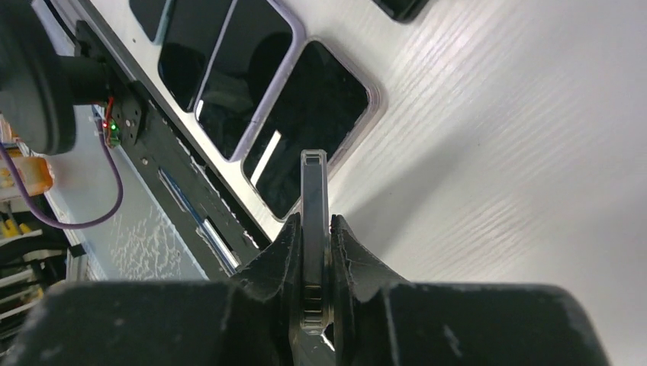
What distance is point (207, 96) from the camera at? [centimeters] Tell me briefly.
Seen from the camera, point (207, 96) lies at a depth of 32.1 cm.
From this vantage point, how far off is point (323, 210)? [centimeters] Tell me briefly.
In camera coordinates, point (323, 210) has a depth of 13.2 cm.
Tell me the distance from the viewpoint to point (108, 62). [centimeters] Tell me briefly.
Point (108, 62) has a depth from the camera of 43.5 cm.
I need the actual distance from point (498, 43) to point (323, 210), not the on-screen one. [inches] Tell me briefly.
The 3D distance between point (498, 43) and point (323, 210) comes to 5.2 in.
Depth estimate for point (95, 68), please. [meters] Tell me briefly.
The distance between the lens and point (95, 68) is 0.425 m.
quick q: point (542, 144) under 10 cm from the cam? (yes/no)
No
